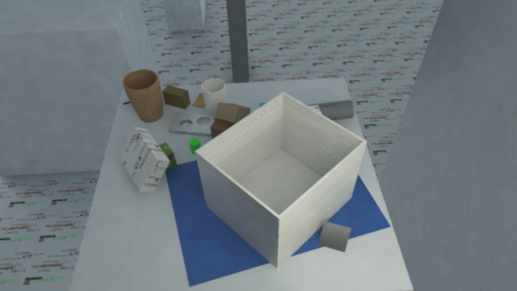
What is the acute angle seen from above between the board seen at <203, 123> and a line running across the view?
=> Approximately 8 degrees.
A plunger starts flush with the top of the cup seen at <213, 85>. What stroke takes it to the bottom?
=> Approximately 8 cm.
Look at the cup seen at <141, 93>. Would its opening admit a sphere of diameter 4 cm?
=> Yes.
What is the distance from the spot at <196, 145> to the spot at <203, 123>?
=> Approximately 12 cm.
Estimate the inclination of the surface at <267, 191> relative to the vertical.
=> Approximately 90 degrees.
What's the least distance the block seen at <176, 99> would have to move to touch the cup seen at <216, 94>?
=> Approximately 6 cm.
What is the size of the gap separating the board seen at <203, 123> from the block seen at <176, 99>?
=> Approximately 3 cm.
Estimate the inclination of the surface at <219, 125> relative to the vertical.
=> Approximately 89 degrees.
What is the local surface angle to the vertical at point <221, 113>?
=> Approximately 39 degrees.
